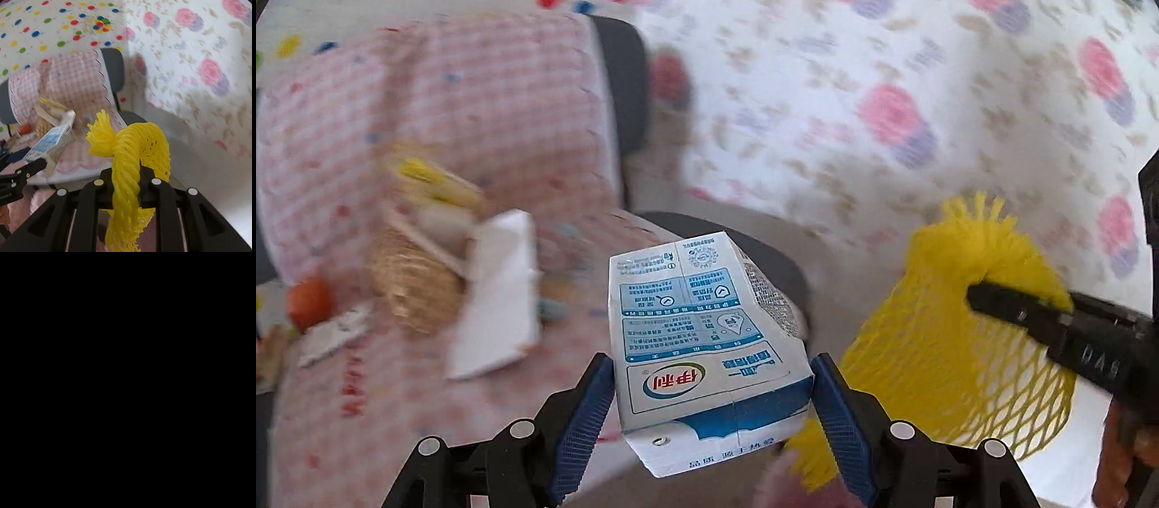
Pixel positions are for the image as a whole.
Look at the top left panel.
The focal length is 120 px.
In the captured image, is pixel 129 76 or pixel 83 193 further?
pixel 129 76

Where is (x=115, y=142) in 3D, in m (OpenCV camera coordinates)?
(-0.010, 0.016, 0.116)

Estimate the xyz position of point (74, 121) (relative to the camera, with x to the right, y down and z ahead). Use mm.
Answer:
(-211, -21, 457)

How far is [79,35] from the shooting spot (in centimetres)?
56.3

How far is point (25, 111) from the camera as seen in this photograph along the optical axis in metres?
0.467

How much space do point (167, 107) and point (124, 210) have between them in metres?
0.630

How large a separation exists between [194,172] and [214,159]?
0.173 meters

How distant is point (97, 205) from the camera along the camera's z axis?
62 millimetres

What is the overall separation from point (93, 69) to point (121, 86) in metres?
0.169

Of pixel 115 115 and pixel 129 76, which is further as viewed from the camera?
pixel 129 76

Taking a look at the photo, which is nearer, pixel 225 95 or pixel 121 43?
pixel 225 95

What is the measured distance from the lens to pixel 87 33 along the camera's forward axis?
58.0cm

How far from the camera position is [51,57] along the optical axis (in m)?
0.546

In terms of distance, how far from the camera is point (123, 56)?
2.522 ft

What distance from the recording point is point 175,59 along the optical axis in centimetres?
46.1

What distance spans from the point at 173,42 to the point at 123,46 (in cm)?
42.9

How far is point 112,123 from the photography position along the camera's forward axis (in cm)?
48.3
